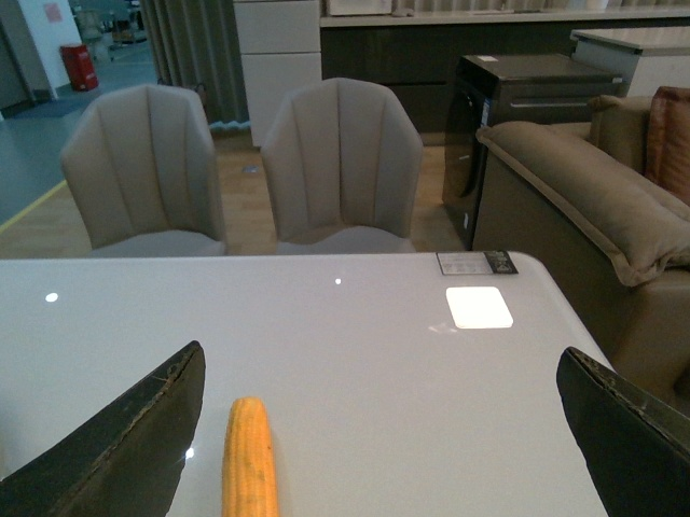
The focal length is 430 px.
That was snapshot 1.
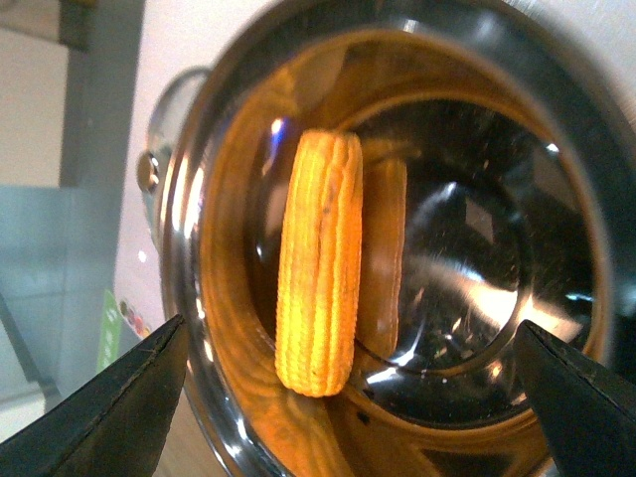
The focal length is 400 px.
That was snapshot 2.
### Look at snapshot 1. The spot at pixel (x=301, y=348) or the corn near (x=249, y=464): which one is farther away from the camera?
spot at pixel (x=301, y=348)

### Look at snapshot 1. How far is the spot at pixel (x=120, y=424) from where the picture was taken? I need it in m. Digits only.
0.071

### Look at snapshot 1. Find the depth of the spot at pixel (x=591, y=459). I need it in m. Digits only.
0.088

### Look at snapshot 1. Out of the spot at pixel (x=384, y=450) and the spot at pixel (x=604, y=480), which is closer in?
spot at pixel (x=604, y=480)

